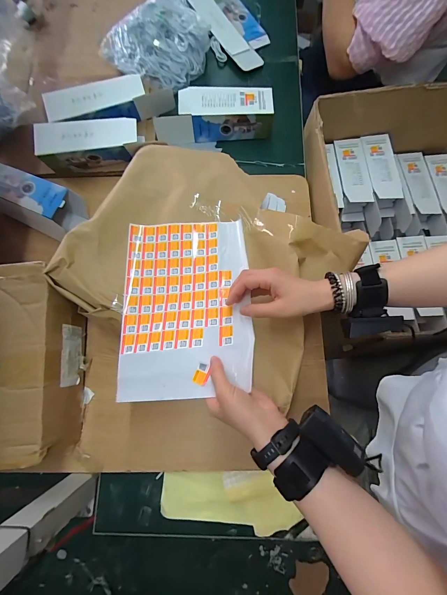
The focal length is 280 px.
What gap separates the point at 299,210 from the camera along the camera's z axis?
61.0 cm

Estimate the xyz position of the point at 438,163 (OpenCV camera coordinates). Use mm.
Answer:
(593, -371, 765)

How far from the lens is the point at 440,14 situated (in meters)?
0.528

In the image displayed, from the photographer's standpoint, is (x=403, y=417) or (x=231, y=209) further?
(x=231, y=209)

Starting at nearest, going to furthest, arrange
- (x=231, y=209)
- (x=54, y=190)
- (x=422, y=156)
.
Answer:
(x=231, y=209) < (x=54, y=190) < (x=422, y=156)

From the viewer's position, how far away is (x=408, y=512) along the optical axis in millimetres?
330

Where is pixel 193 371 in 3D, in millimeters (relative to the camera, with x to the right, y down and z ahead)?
(-41, 103, 386)

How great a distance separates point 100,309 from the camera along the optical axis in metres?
0.447

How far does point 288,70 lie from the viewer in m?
0.728

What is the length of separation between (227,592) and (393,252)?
131.9 cm

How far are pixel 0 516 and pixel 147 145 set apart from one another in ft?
5.275

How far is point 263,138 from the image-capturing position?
66.1 cm

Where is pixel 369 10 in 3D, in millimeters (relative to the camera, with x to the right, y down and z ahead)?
(296, -579, 561)

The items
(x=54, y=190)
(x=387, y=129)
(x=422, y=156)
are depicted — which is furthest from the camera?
(x=422, y=156)

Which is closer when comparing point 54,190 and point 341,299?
point 341,299

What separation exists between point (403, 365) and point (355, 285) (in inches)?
12.99

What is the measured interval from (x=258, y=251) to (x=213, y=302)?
11.9 cm

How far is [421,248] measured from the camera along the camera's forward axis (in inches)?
26.92

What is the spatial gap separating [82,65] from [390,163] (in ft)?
2.664

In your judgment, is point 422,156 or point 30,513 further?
point 422,156

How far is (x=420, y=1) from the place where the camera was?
1.714 ft

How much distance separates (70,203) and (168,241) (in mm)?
259

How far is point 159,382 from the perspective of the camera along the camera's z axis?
39.4 centimetres
